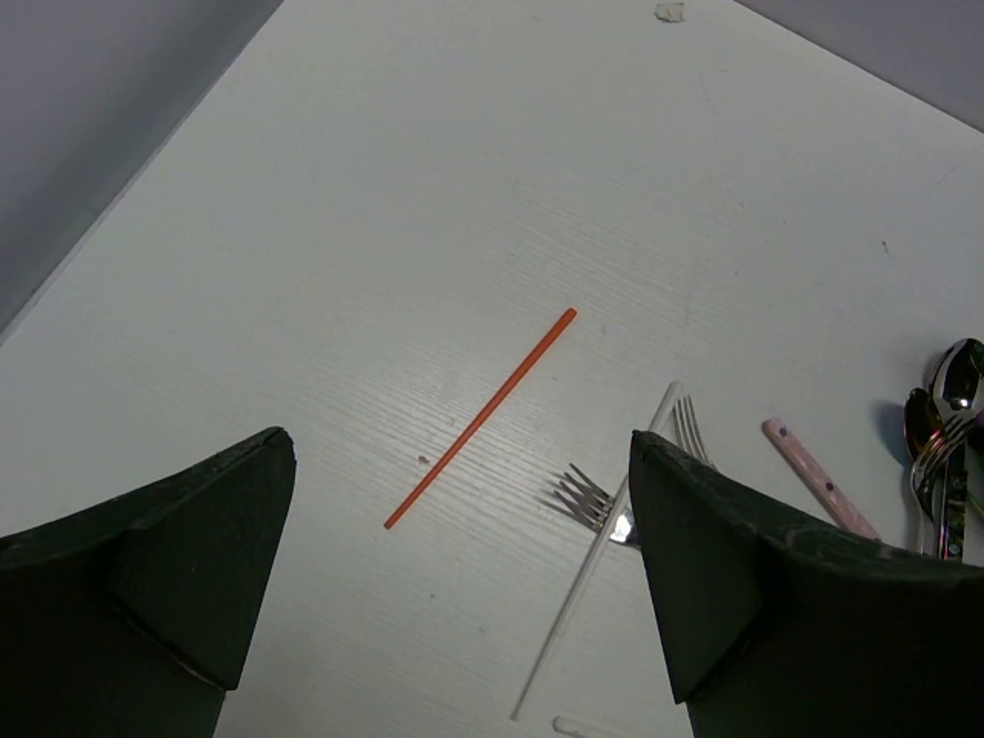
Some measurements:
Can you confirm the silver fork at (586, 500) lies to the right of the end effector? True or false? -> True
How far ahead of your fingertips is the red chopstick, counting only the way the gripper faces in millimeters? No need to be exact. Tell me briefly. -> 211 mm from the fingertips.
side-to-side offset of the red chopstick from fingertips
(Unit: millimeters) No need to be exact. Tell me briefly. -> Should be 65 mm to the right.
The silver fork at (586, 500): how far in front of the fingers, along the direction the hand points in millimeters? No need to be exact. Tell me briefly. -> 99 mm more.
